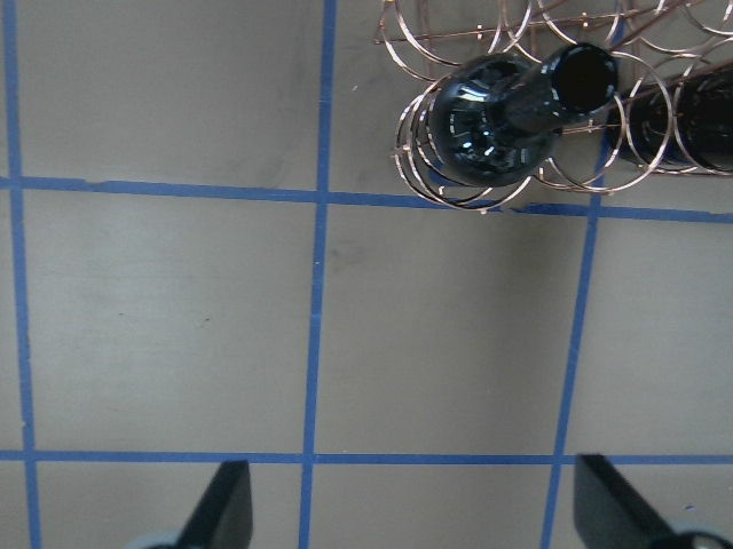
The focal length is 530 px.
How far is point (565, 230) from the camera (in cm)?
46.6
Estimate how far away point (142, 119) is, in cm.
42.1
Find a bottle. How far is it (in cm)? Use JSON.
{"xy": [499, 113], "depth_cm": 25.3}
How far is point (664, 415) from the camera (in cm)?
51.0
